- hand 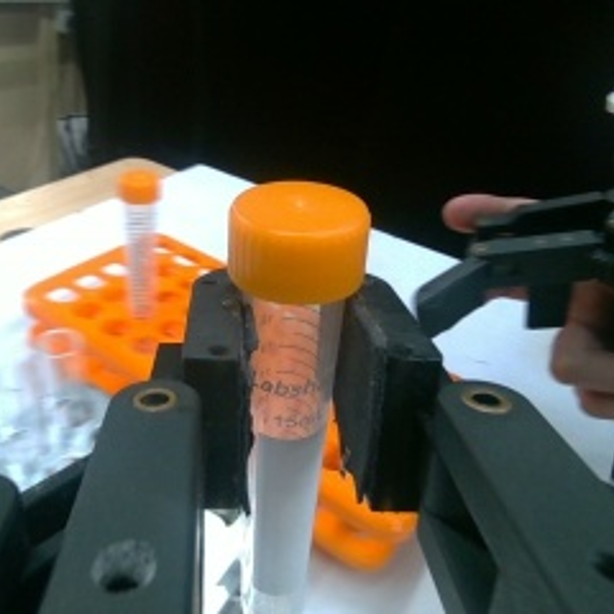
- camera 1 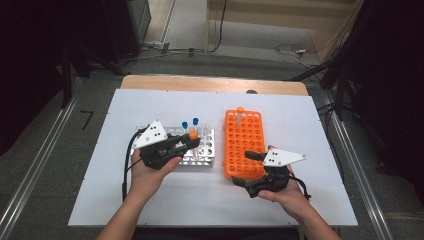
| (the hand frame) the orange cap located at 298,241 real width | 0.02 m |
